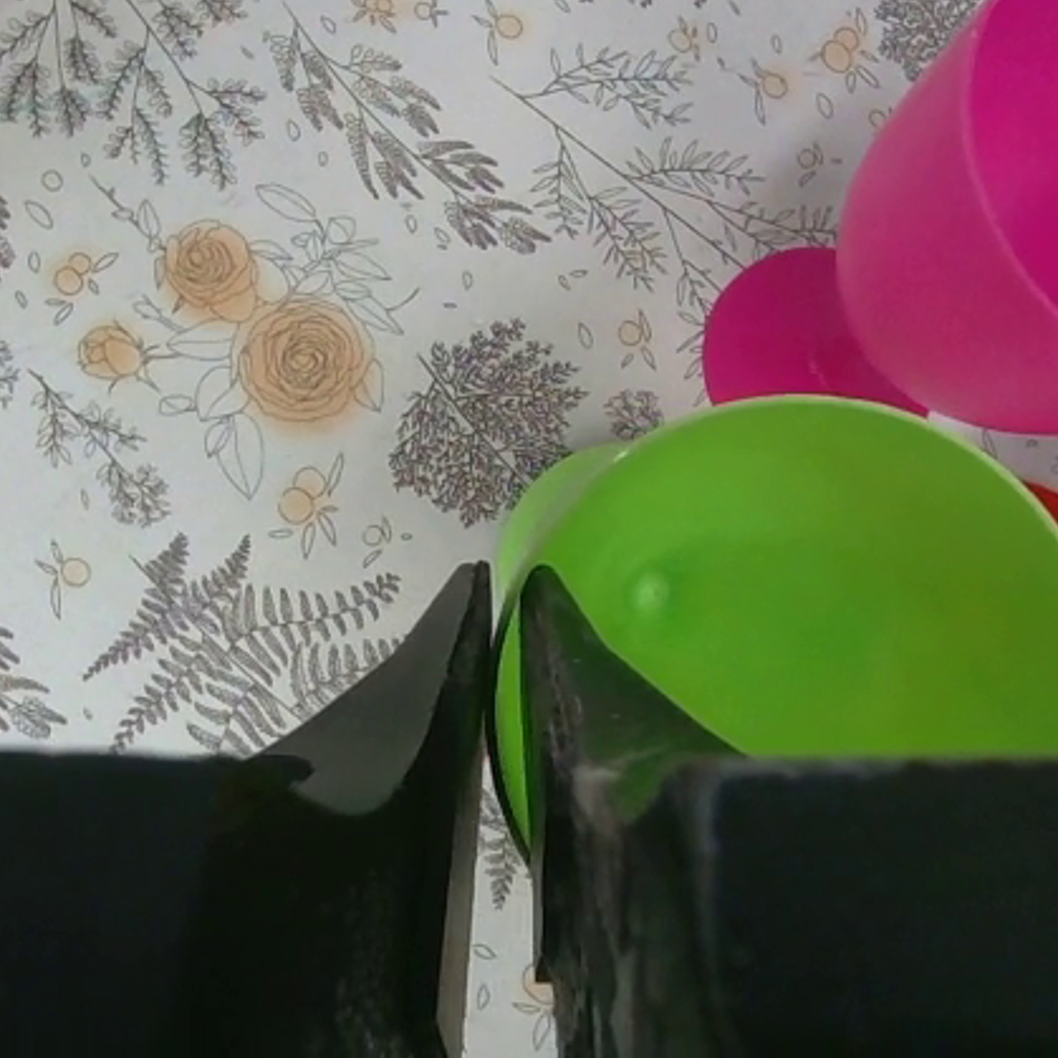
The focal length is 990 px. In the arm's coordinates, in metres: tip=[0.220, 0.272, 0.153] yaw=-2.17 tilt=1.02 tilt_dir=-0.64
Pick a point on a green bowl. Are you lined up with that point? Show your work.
Green bowl: at (819, 571)
Going straight down, the gripper lands at: (483, 596)
Error right in the picture ≈ 0.052 m
Error up in the picture ≈ 0.003 m
Picture right, in the arm's axes = (cos(yaw), sin(yaw)) = (cos(-2.17), sin(-2.17)) = (-0.564, -0.826)
Picture up, in the arm's axes = (-sin(yaw), cos(yaw)) = (0.826, -0.564)
Move = error right · picture right + error up · picture up = 0.052 · (-0.564, -0.826) + 0.003 · (0.826, -0.564) = (-0.027, -0.045) m
Goal = tip + move = (0.220, 0.272) + (-0.027, -0.045) = (0.193, 0.227) m
Distance to move = √((-0.027)² + (-0.045)²) = 0.052 m
Lined up (within 0.02 m)? 0.052 ≥ 0.02, so no
